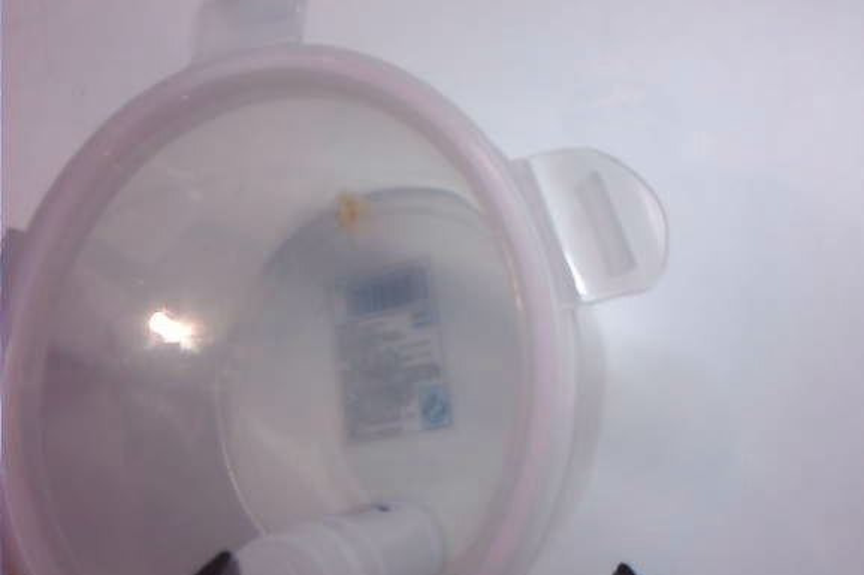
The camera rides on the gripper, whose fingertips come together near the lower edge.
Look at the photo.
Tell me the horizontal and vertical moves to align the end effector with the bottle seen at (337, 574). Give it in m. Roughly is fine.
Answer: 0.03 to the left, 0.06 down
